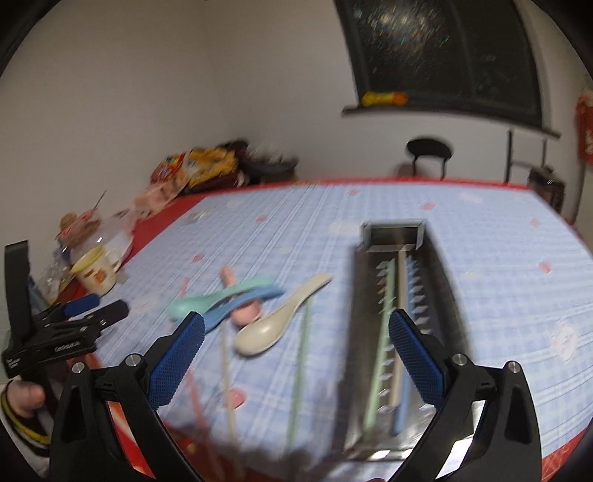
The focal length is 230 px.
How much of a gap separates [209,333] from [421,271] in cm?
28.3

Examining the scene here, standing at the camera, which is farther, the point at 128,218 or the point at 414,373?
the point at 128,218

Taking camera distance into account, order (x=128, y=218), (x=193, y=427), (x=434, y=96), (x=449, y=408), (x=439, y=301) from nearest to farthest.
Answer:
1. (x=449, y=408)
2. (x=193, y=427)
3. (x=439, y=301)
4. (x=128, y=218)
5. (x=434, y=96)

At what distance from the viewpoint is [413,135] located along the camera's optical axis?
103.8cm

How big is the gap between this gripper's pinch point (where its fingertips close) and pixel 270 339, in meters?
0.111

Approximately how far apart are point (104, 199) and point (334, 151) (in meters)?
1.194

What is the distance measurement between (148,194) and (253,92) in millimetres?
903

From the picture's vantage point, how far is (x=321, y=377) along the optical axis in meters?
0.185

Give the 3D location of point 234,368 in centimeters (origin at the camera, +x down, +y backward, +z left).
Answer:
(12.6, -20.7, 6.3)

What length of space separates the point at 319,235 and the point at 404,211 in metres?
0.178

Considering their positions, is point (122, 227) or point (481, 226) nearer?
point (481, 226)

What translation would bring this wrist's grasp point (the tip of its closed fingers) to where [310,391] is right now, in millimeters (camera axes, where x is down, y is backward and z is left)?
(93, -45, -13)

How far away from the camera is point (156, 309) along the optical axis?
0.305 m

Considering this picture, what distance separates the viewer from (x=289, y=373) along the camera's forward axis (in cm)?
19.4

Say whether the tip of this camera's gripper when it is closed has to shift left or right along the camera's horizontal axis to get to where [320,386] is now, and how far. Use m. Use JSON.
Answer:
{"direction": "right", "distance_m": 0.021}

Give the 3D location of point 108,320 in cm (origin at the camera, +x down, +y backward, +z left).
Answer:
(6.7, -14.8, 17.0)

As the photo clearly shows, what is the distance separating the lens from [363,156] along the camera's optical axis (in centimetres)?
120.4

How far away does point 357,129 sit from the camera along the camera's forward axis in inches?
44.41

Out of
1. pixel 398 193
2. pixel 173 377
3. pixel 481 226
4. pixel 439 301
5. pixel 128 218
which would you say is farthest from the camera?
pixel 128 218

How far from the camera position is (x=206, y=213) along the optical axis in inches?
23.49

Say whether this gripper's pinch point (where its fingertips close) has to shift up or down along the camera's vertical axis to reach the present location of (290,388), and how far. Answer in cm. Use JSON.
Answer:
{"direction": "down", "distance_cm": 9.4}

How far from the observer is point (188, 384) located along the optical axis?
193 mm

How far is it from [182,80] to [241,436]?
143.5 centimetres

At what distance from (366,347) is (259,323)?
4.54 inches

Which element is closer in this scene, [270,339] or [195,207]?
[270,339]

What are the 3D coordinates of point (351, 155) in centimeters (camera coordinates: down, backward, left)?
(-52.6, -122.1, -33.0)

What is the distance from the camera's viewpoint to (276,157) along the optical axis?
1.122 metres
